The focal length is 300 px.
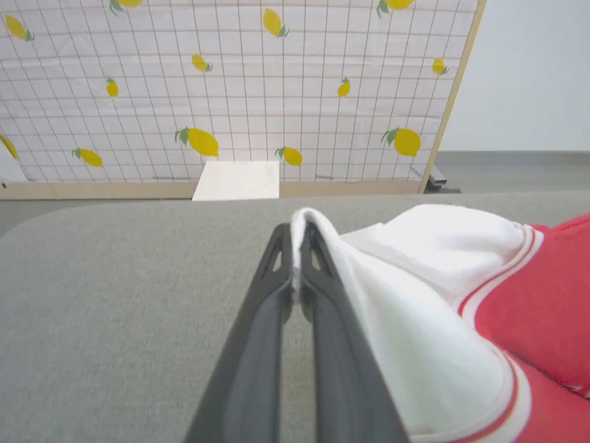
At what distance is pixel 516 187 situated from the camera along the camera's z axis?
1082 mm

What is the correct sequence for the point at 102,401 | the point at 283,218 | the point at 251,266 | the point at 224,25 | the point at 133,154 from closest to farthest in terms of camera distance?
the point at 102,401
the point at 251,266
the point at 283,218
the point at 224,25
the point at 133,154

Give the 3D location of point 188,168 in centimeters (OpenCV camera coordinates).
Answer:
(-32.3, -16.1, 89.5)

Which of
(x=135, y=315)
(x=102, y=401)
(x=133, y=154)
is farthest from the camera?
(x=133, y=154)

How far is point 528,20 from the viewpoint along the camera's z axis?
834mm

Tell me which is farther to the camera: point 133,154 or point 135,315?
point 133,154

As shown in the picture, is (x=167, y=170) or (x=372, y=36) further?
(x=167, y=170)

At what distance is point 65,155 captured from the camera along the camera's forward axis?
33.07 inches

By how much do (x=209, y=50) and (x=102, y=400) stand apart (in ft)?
2.355

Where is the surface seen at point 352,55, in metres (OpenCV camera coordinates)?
(0.138, -0.402, 0.707)

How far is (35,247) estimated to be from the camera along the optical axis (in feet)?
1.076

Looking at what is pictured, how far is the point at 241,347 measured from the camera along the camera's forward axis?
0.062 m

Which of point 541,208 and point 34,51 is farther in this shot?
point 34,51

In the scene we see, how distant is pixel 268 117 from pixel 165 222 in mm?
536

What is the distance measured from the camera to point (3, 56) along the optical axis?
65.1 cm

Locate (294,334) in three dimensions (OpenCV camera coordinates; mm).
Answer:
(-1, 89, 241)

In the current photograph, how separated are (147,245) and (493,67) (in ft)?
3.644

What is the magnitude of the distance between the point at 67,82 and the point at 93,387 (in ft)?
2.631

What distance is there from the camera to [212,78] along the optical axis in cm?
72.4

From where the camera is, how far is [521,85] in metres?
0.962

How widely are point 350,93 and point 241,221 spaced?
22.41 inches

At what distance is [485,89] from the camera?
0.966 meters

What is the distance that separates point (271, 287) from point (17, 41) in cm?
95.6
